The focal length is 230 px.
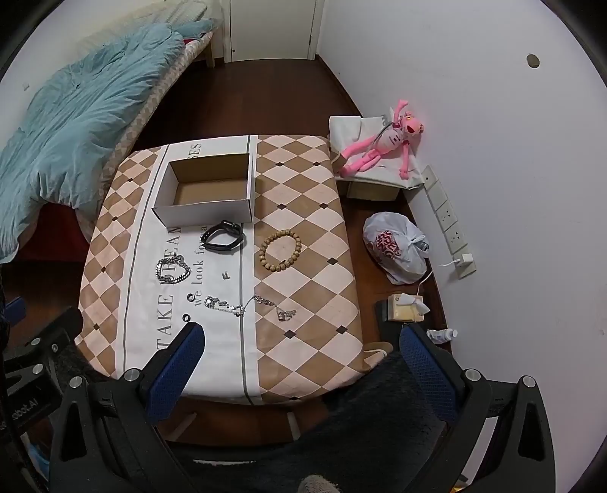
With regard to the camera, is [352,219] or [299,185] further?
[352,219]

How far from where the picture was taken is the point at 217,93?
54.06 inches

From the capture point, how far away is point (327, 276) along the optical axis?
402 mm

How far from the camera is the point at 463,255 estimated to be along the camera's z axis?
604 millimetres

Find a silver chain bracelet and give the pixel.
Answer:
(172, 270)

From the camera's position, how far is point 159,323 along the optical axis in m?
0.336

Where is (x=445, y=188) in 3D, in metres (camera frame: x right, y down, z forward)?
(0.518, -0.250, 0.701)

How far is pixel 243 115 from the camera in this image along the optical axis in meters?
1.251

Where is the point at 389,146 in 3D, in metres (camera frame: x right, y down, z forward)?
(0.365, -0.462, 0.846)

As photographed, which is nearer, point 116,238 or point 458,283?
point 116,238

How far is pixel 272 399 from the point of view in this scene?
1.083 feet

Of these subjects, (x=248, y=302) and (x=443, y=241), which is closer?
(x=248, y=302)

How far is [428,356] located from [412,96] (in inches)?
41.59

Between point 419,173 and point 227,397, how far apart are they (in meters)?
0.971

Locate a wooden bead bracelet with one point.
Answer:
(280, 251)

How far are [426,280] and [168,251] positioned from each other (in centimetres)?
90.1

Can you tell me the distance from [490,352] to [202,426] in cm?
99.0

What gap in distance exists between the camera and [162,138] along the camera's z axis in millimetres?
1123

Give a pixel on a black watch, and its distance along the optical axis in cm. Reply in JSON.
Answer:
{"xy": [223, 236], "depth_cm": 41.5}

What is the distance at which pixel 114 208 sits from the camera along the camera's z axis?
0.413 m

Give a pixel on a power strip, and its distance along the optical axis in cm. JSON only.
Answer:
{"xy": [448, 220], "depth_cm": 71.6}

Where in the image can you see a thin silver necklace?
(241, 309)

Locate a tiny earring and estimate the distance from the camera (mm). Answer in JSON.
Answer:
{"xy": [226, 276], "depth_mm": 384}
